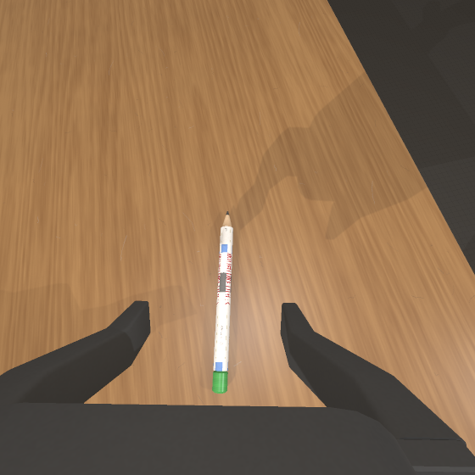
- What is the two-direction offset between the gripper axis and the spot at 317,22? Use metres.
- Move 0.083 m right and 0.202 m up.
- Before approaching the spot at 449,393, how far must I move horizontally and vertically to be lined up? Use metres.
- Adjust 0.124 m right and 0.053 m down.
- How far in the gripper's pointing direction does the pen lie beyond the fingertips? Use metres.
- Estimated 0.037 m.
